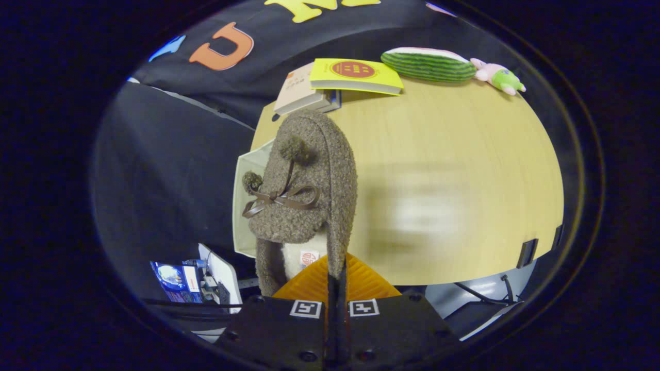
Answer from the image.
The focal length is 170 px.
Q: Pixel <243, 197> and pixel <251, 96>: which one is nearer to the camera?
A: Pixel <243, 197>.
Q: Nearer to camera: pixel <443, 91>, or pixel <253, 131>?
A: Pixel <443, 91>.
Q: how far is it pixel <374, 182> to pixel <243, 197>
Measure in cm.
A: 33.2 cm.
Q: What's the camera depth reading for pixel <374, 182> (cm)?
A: 38.8 cm.
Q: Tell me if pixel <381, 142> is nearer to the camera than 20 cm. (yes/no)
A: No.
